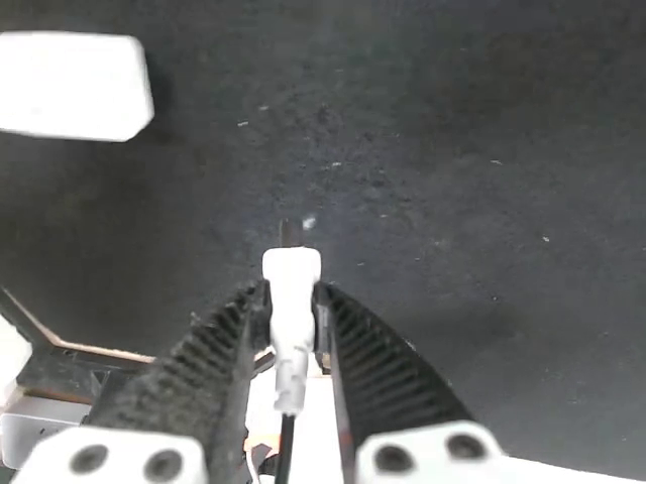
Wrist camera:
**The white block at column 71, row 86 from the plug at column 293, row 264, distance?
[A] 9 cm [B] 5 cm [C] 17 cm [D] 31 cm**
A

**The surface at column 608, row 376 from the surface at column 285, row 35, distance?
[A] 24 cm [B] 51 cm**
A

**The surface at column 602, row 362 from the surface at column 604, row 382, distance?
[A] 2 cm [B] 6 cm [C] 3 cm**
A

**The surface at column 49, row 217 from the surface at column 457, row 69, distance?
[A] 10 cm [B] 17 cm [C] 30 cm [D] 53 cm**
B

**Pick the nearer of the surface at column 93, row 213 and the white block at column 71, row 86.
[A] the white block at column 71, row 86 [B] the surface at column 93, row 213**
A

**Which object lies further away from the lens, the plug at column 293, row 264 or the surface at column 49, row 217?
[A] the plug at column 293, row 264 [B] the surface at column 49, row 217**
B

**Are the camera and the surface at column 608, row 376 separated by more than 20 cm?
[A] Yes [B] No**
A

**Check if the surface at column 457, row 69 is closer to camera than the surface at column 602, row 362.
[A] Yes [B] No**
A

